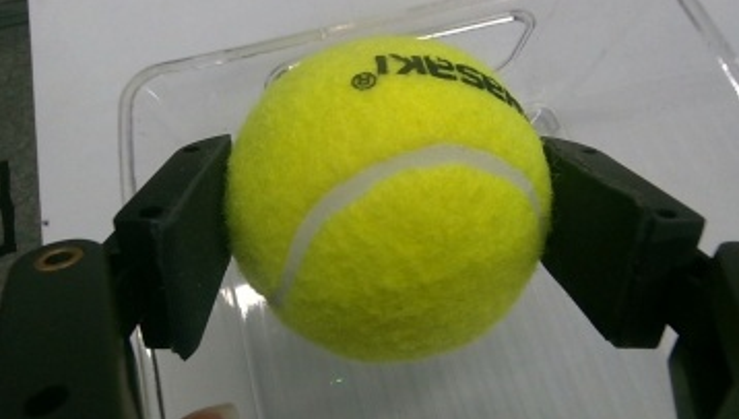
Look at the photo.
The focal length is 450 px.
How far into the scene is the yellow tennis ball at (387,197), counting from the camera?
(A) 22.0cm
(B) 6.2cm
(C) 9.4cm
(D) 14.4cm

(B)

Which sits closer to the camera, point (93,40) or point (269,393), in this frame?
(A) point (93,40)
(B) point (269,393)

(B)

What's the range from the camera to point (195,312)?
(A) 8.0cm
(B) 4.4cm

(A)

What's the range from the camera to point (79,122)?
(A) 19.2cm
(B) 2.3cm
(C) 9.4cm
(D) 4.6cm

(A)

